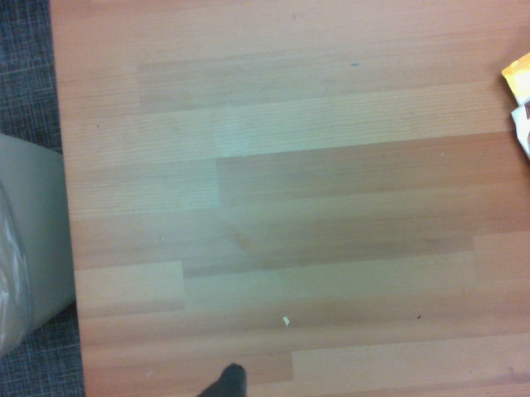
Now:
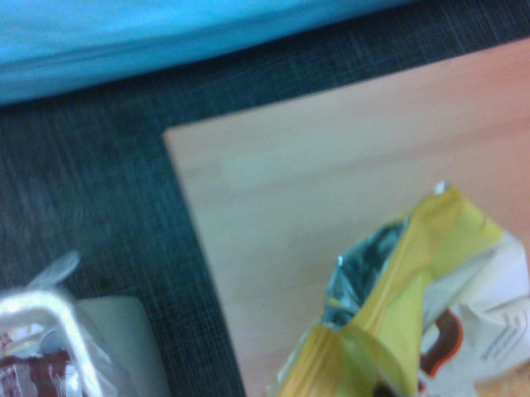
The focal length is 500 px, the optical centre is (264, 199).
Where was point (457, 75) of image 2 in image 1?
out of view
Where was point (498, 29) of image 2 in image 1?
out of view
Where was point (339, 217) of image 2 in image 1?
[192, 51]
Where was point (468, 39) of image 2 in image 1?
out of view
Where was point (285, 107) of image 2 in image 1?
out of view
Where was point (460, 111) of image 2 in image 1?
out of view
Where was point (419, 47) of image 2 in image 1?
out of view
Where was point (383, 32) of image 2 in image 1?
out of view
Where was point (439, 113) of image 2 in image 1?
out of view
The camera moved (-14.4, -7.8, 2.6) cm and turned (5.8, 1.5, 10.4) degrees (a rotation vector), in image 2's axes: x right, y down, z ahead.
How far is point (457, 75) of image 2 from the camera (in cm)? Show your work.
Match in image 1: out of view, so can't triangulate
Depth by eye ≈ 39.9 cm
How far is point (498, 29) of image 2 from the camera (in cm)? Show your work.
Match in image 1: out of view, so can't triangulate
Depth by eye ≈ 98.3 cm
